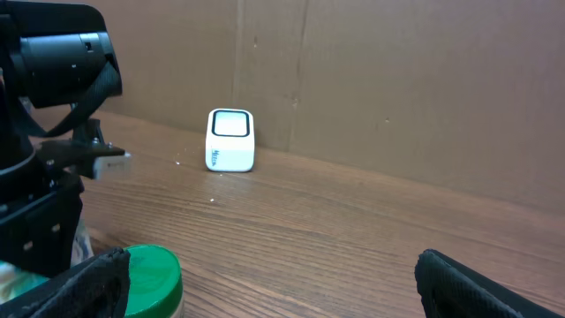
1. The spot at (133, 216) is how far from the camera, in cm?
I'd estimate 40 centimeters.
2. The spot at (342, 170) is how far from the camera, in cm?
I'd estimate 60 centimeters.
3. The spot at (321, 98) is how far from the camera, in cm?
I'd estimate 59 centimeters.
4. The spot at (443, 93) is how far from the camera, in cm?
I'd estimate 52 centimeters.
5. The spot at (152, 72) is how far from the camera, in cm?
I'd estimate 71 centimeters.
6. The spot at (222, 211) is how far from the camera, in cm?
I'd estimate 43 centimeters.
